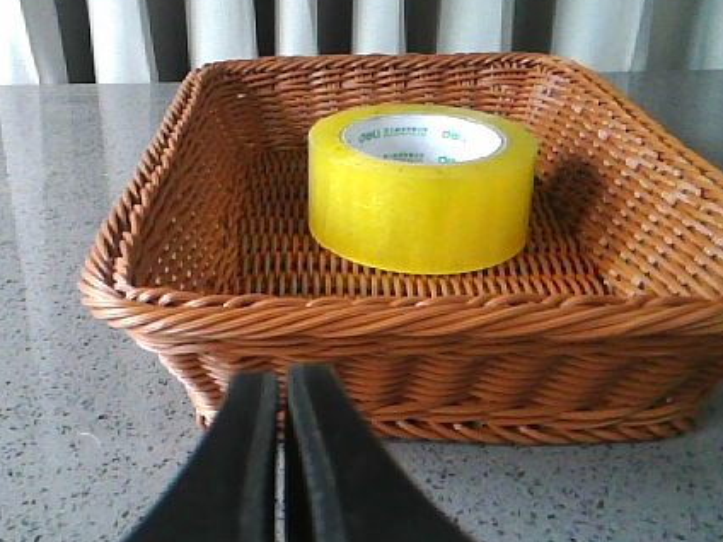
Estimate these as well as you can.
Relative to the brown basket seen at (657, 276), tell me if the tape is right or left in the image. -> left
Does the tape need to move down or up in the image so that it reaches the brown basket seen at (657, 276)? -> down
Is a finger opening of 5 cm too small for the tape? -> yes
